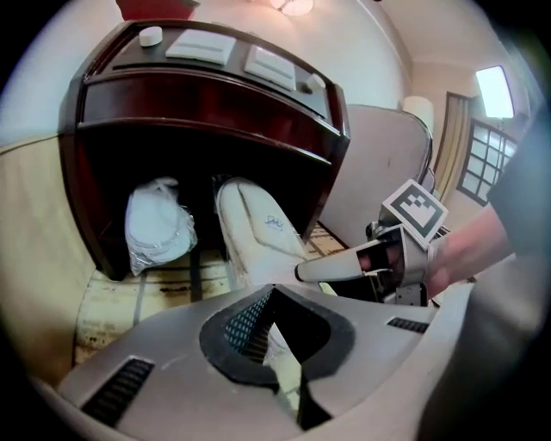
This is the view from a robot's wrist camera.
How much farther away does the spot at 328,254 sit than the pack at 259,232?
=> 12.3 in.
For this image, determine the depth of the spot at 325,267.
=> 5.1 in.
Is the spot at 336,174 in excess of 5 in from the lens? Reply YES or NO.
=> YES.
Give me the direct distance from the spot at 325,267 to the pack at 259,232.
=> 3.8 in.
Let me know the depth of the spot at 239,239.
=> 6.7 in.
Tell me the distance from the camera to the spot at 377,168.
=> 16.7 in.
